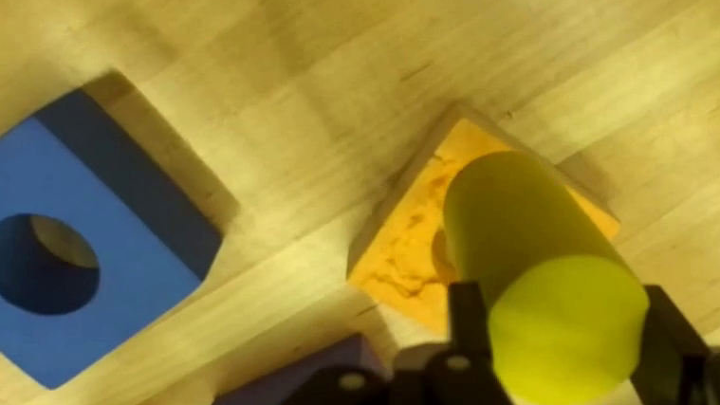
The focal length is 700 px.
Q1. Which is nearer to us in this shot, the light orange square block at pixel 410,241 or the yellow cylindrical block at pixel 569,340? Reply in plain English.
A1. The yellow cylindrical block, it seems.

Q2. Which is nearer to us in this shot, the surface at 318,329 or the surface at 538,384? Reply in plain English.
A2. The surface at 538,384, it seems.

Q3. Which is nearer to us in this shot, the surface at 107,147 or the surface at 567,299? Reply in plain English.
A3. The surface at 567,299, it seems.

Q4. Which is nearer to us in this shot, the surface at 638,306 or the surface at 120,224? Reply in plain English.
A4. The surface at 638,306, it seems.

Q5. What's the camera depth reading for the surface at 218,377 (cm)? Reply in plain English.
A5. That's 30.1 cm.

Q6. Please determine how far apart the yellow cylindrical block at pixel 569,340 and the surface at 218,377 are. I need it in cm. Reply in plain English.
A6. Around 19.4 cm, point to point.

